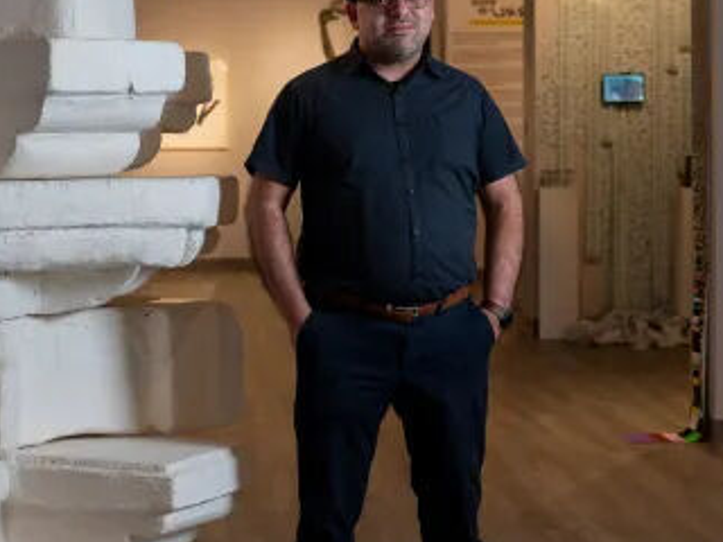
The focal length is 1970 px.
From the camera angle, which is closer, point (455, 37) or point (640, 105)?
point (640, 105)

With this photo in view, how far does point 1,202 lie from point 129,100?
1.34ft

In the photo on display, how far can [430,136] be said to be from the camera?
4.51 meters

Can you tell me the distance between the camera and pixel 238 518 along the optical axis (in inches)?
278

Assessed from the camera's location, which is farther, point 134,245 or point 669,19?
point 669,19

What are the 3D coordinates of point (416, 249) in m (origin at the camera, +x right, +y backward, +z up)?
(0.12, -4.43, 0.05)

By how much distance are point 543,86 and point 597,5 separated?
615 millimetres

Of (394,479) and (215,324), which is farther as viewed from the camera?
(394,479)

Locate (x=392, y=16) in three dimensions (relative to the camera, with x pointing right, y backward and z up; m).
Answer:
(0.07, -4.46, 0.57)

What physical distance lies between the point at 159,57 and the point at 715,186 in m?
4.62

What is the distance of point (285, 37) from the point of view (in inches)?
733

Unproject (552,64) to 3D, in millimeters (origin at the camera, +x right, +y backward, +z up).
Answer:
(1215, -12709, 1322)

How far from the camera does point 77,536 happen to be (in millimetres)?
4537

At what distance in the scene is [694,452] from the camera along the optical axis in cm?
854

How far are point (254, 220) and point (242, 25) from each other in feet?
46.7

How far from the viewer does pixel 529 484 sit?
7747mm

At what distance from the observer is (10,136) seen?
443 centimetres

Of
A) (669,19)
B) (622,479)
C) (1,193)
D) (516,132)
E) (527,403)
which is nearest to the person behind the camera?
(1,193)

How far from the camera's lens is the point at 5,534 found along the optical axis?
4.59 meters

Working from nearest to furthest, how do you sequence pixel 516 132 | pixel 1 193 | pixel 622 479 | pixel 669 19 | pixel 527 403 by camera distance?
pixel 1 193 < pixel 622 479 < pixel 527 403 < pixel 669 19 < pixel 516 132

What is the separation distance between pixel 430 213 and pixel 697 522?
2.97 m

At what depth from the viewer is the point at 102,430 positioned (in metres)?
4.78

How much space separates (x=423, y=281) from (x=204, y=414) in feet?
2.56
